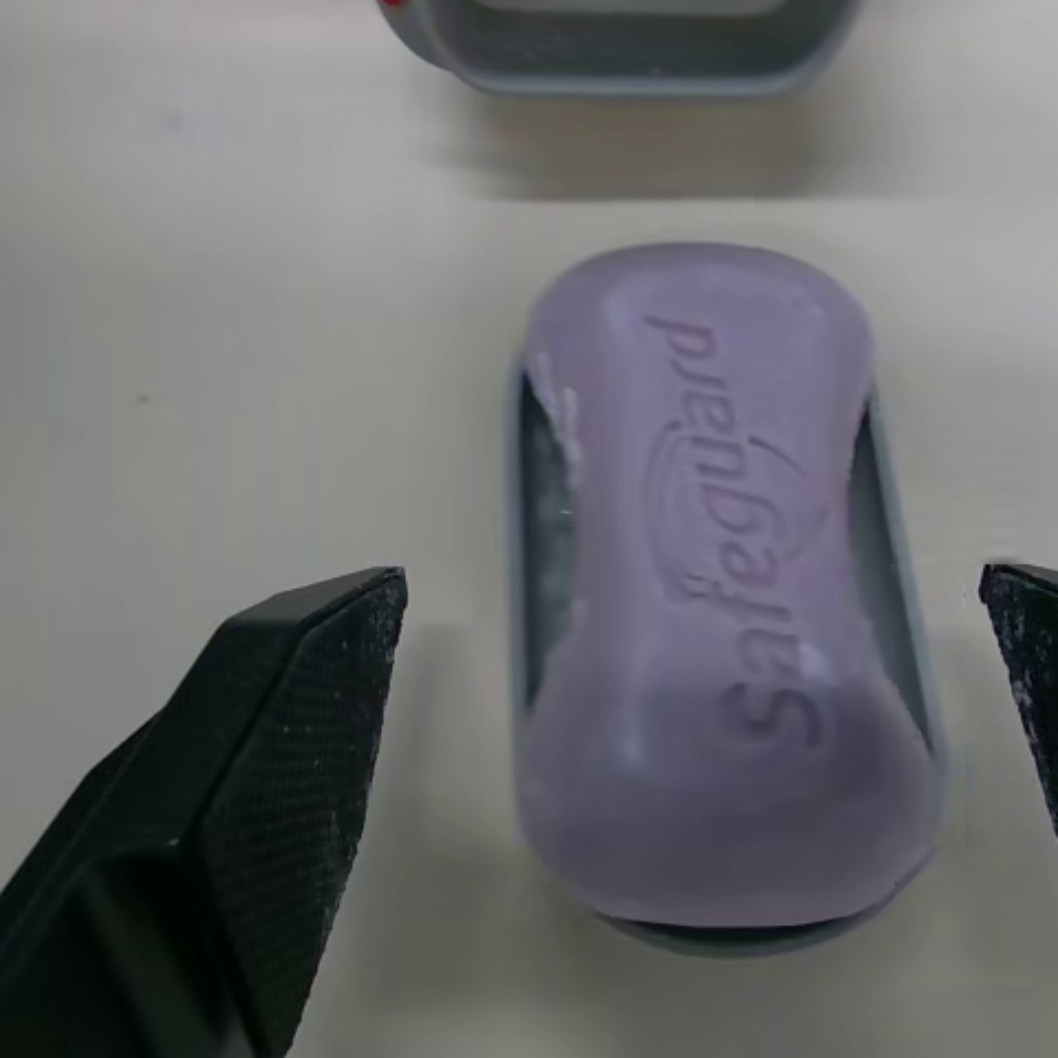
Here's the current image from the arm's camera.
(1) What's the soap bar's width?
A) 2.2 inches
B) 1.1 inches
Solution: A
(2) What's the depth of the soap bar in this frame?
A) 3.6 inches
B) 7.6 inches
Solution: A
(3) In the real world, how long is the soap bar?
A) 18.6 inches
B) 3.5 inches
C) 6.1 inches
D) 10.7 inches
Solution: B
